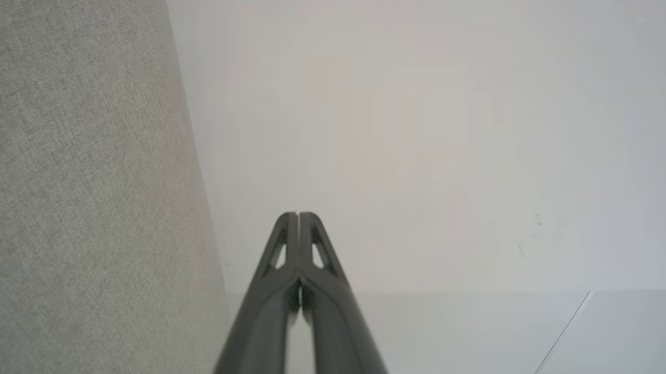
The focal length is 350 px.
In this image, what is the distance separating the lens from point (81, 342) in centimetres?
19.1

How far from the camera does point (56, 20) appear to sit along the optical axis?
163 mm

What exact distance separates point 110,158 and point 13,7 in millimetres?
99

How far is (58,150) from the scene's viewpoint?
16.7cm

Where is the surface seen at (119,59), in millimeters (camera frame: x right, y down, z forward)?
(-149, -90, 224)

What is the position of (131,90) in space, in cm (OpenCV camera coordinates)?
(-14.9, -7.2, 24.0)

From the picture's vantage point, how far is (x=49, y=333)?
167 millimetres

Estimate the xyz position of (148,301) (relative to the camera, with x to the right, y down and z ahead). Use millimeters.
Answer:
(-146, 92, 269)

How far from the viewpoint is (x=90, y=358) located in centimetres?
19.9

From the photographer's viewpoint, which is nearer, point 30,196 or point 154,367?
point 30,196

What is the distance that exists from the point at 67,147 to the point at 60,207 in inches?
1.29

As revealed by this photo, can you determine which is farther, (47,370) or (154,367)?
(154,367)

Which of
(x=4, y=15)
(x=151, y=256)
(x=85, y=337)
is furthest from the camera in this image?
(x=151, y=256)

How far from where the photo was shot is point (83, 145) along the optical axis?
0.613ft

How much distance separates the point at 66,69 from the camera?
0.563 ft

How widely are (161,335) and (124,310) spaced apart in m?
0.071

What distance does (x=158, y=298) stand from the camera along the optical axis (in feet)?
0.939

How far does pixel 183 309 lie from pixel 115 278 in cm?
13.6

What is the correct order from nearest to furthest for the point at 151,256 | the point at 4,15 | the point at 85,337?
the point at 4,15, the point at 85,337, the point at 151,256

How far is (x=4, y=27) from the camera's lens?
13.2 centimetres

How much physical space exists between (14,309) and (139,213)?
112mm

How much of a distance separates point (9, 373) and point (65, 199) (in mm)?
84

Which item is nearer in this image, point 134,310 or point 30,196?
point 30,196
